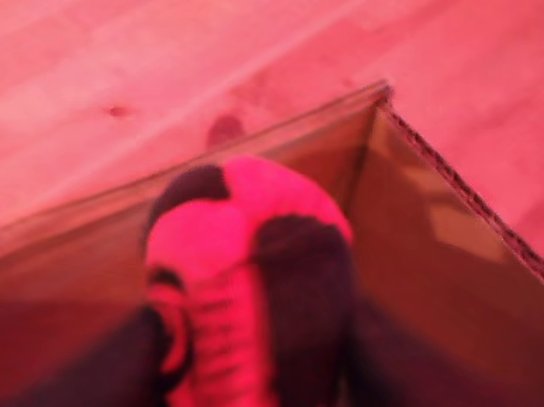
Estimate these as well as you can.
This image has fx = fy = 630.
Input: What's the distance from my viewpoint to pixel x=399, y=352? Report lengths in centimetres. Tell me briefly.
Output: The estimated depth of pixel x=399, y=352 from the camera is 9.7 cm.
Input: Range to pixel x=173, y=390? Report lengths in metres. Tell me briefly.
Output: The z-distance from the camera to pixel x=173, y=390 is 0.096 m.
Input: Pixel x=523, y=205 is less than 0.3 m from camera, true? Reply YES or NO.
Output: NO
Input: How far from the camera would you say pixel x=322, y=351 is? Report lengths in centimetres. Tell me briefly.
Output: From where the picture was taken, pixel x=322, y=351 is about 9.8 cm away.
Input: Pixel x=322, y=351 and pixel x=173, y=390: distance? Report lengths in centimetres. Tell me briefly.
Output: Pixel x=322, y=351 and pixel x=173, y=390 sit about 2.3 cm from each other.
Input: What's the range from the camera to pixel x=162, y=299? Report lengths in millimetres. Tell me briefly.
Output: From where the picture was taken, pixel x=162, y=299 is about 99 mm away.
